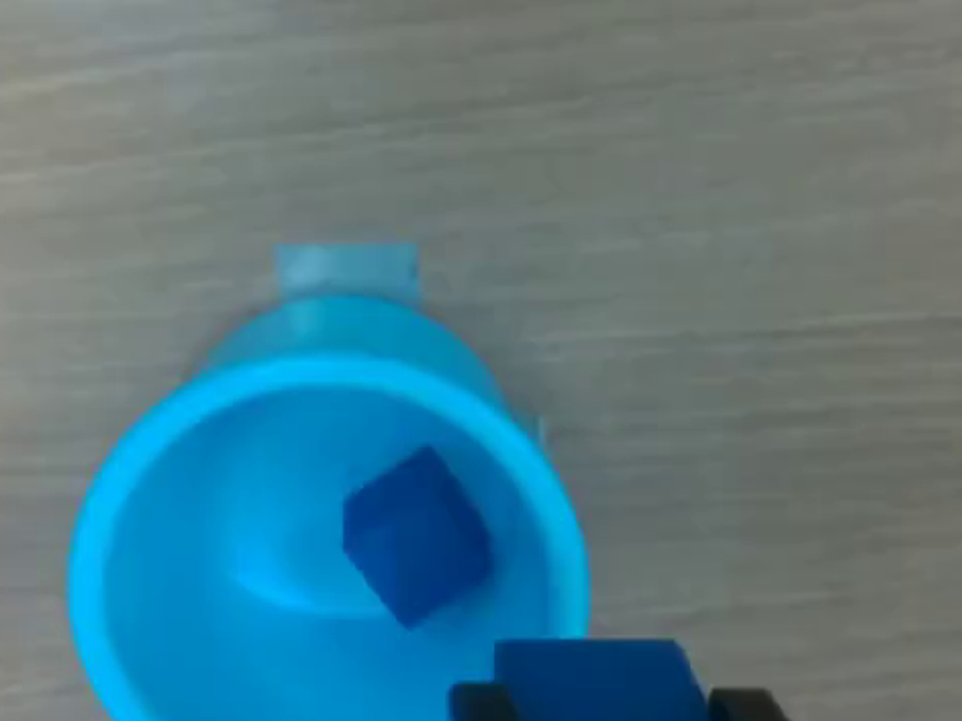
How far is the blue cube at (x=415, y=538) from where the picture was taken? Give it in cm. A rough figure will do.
around 29 cm
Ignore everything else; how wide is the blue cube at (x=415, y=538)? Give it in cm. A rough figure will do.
around 3 cm
